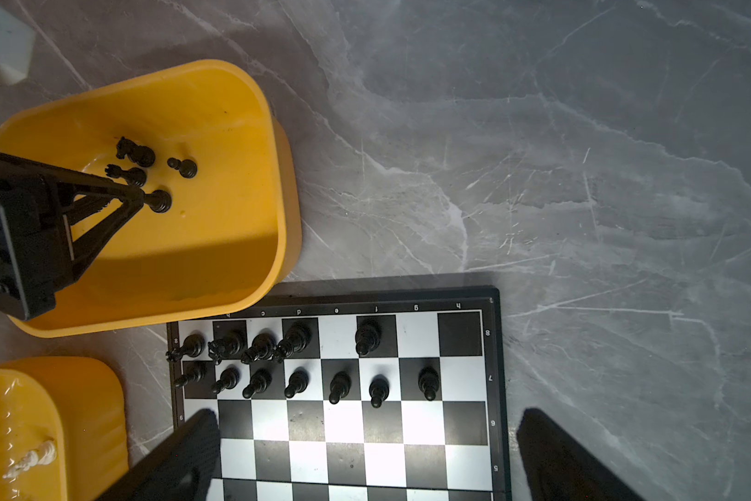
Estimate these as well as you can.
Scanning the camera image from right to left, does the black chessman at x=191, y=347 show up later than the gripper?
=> yes
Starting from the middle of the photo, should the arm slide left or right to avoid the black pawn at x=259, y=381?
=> right
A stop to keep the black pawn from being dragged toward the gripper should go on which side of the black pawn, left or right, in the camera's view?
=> right
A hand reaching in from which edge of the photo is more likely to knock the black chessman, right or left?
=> left
